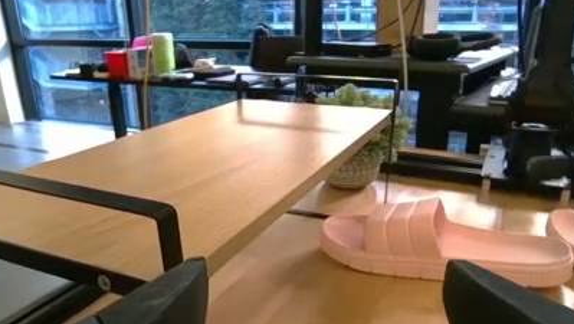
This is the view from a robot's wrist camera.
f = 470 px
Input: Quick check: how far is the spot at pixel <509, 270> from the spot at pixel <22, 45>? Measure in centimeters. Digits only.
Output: 459.3
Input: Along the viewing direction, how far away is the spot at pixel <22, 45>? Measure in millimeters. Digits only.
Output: 4119
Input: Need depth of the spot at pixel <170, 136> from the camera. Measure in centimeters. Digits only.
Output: 45.7
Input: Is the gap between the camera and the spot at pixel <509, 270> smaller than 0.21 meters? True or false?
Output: False
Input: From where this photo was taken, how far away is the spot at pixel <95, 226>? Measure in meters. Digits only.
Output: 0.234
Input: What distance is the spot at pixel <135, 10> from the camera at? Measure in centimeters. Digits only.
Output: 367.4
